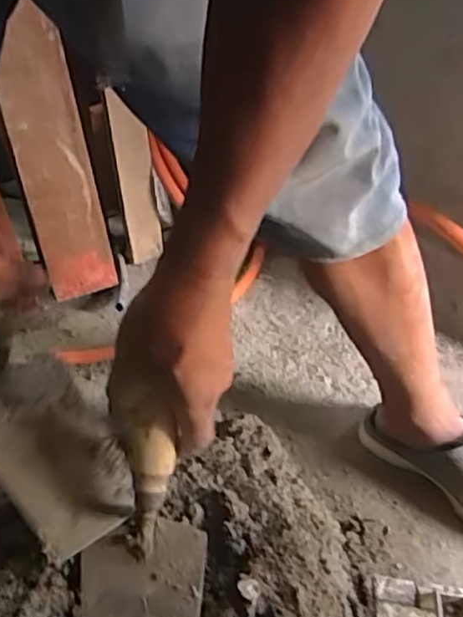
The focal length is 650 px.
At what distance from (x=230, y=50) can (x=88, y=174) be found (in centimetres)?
66.4

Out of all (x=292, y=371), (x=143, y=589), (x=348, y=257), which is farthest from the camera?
(x=292, y=371)

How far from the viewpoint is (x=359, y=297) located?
653 mm

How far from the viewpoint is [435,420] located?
688 mm

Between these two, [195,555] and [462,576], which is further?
[462,576]

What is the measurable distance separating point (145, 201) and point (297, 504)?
2.067 ft

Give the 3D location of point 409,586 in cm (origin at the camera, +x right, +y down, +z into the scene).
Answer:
(18.0, 28.0, 63.1)

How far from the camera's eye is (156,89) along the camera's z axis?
1.674 feet

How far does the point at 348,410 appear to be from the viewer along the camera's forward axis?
0.852 m

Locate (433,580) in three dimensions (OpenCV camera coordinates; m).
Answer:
(0.207, 0.280, 0.647)

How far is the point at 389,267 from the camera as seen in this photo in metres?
0.638

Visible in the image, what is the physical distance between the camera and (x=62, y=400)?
0.490 m

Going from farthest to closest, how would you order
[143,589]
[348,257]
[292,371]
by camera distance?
[292,371], [348,257], [143,589]

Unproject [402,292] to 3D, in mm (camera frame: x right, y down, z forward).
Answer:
(161, -11, 646)

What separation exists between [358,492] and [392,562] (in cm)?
9.3

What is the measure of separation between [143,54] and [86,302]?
1.974 ft

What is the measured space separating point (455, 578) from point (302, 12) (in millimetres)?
554

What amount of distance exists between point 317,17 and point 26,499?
347mm

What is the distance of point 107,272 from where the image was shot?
1.052 m

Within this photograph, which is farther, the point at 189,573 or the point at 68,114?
the point at 68,114

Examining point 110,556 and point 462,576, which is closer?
point 110,556

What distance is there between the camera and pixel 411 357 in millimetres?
676

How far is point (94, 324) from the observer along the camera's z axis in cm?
100.9
